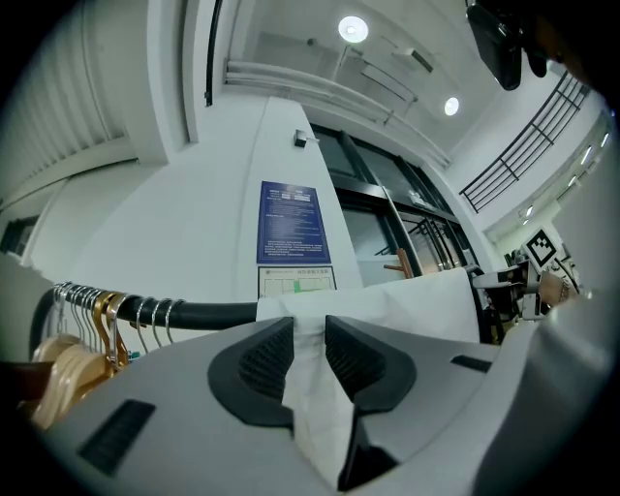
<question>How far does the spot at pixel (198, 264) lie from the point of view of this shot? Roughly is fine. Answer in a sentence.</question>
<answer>The spot at pixel (198, 264) lies at roughly 18 inches from the camera.</answer>
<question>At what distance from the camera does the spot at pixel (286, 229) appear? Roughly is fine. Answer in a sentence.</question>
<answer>The spot at pixel (286, 229) has a depth from the camera of 25 inches.</answer>
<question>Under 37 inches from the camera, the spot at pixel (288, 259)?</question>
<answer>yes</answer>
